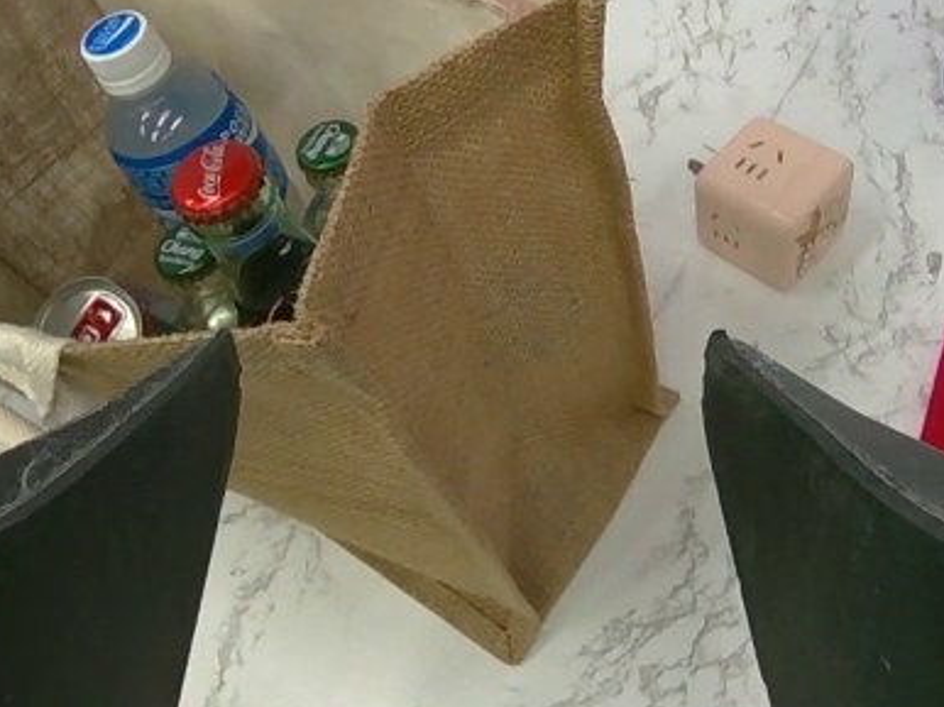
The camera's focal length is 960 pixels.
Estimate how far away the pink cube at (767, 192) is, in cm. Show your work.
Actual size ≈ 7.2 cm
Edge pixels: (732, 262), (797, 133)
Size in pixels = √((797 - 732)² + (262 - 133)²) = 144 px
Depth = focal length · actual size / size in pixels = 960 · 7.2 / 144 = 48.0 cm
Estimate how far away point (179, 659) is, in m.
0.120
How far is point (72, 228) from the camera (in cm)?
53.4
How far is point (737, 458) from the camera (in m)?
0.130
